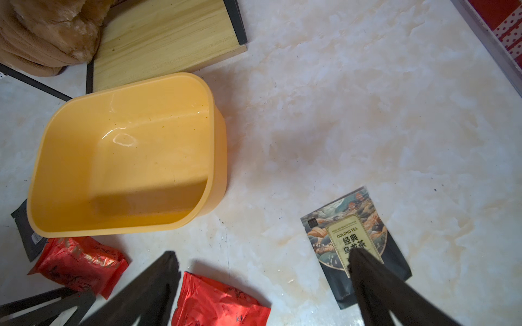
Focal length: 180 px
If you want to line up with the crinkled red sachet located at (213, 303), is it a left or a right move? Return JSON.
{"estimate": "left"}

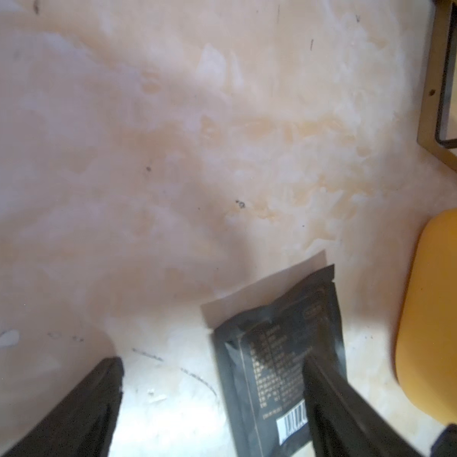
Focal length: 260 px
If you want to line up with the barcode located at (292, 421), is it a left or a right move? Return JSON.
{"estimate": "right"}

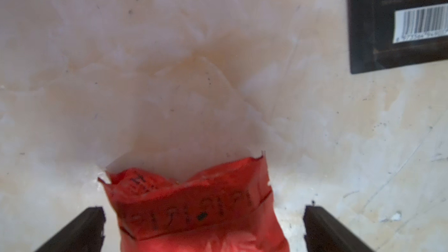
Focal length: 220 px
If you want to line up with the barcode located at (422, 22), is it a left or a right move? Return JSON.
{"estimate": "right"}

